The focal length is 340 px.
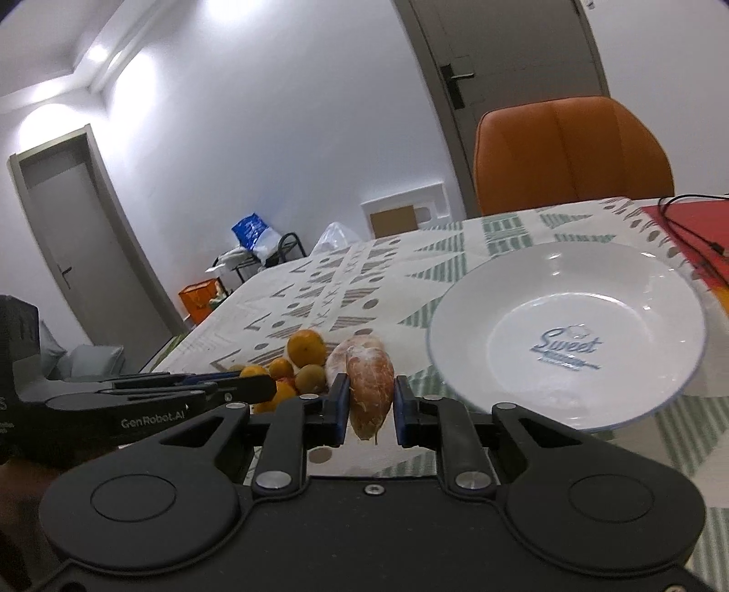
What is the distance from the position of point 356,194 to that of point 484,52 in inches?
40.33

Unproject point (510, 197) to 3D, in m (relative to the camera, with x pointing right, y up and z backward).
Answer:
(0.276, 0.209, -0.630)

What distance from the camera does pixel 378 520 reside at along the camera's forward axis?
4.7 cm

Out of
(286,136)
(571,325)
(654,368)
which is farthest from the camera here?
(286,136)

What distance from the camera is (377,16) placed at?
1233 millimetres

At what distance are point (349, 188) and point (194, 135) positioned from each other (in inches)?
45.48

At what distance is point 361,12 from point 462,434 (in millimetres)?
1865

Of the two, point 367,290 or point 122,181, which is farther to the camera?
point 122,181

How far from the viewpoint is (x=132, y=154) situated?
2.01 meters

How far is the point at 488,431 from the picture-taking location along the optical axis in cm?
8.4

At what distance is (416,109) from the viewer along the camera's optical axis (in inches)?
58.08

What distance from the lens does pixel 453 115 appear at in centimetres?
143.7

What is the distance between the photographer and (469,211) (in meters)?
1.68

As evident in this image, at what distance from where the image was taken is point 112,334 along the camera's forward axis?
206.9 centimetres

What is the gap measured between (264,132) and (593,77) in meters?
1.79

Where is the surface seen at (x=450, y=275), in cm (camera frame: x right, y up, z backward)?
(8.4, 2.8, -37.3)

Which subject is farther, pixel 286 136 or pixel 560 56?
pixel 286 136

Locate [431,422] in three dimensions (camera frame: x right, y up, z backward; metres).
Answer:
(0.017, -0.036, -0.094)

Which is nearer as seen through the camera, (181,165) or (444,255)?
(444,255)

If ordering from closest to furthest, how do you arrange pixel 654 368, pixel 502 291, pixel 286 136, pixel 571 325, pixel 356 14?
pixel 654 368 → pixel 571 325 → pixel 502 291 → pixel 356 14 → pixel 286 136

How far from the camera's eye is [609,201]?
40.3cm

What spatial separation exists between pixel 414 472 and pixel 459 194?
5.418ft

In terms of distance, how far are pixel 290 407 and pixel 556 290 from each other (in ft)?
0.85
